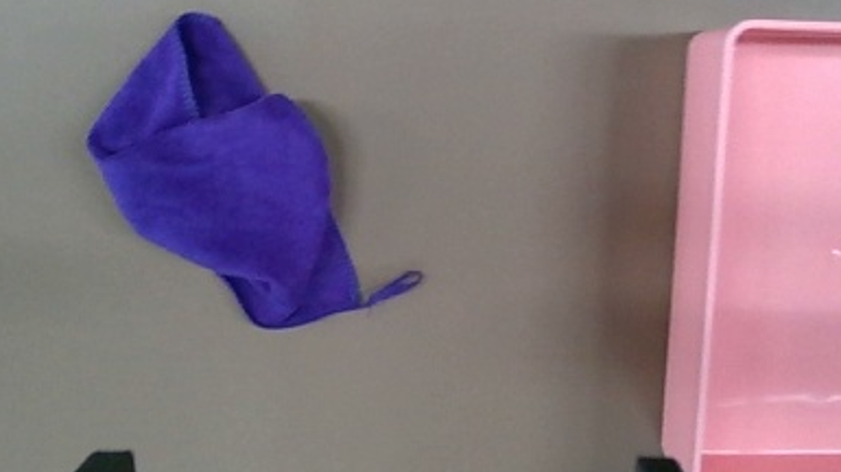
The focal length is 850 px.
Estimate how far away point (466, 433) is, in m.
0.605
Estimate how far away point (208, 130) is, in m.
0.519
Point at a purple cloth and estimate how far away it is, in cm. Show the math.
Position in the image: (215, 164)
Opposite edges: (129, 75), (350, 308)
Size in pixels = √((350 - 129)² + (308 - 75)²) = 321 px
True size ≈ 21.0 cm
Distance from the camera = focal length × true size / size in pixels = 850 × 21.0 / 321 = 55.6 cm
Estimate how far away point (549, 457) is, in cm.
61.0
